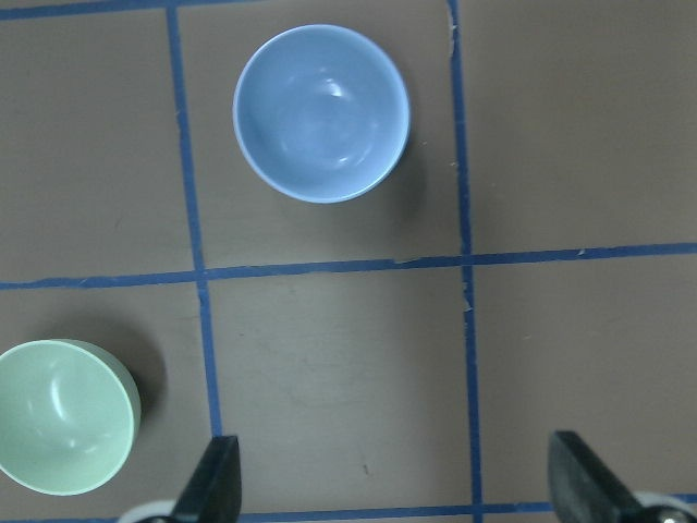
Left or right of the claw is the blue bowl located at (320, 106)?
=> left
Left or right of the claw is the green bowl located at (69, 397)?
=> left
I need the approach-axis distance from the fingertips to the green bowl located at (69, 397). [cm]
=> 29.4 centimeters
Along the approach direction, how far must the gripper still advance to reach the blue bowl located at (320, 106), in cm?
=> 28.9 centimeters
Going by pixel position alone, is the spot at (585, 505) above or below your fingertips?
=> below
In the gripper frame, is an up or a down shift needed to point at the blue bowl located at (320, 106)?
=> up
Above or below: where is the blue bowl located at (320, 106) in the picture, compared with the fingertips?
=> above
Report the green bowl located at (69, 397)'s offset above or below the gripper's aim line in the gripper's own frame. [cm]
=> down 10.0 centimeters
